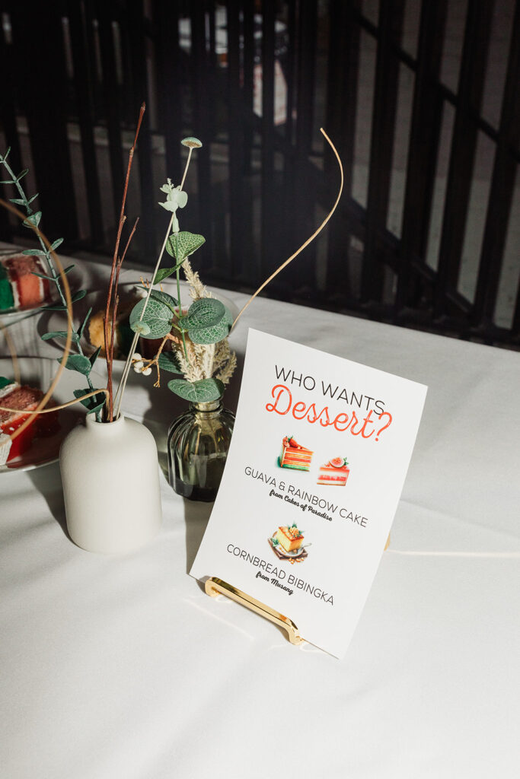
Input: What depth does the camera see the dried flower stem at pixel column 113, row 273 at? No need to be exact.
Output: 592 millimetres
Input: How broad is the white ceramic vase at pixel column 110, row 484? No need to be exact.
Output: 65 millimetres
Input: Teleop here, how wide is the dark green glass bottle vase at pixel column 199, row 449 so I can set the jaws? No need to be exact.
Output: 47 millimetres
Input: How much does the white sign card measure along its longest side? No need to be exact.
Output: 185 millimetres
Input: Does the white sign card measure less than 60 millimetres from side to side? Reply YES or NO.
Output: NO
Input: The dried flower stem at pixel column 113, row 273 width? No need to be exact.
Output: 5 millimetres
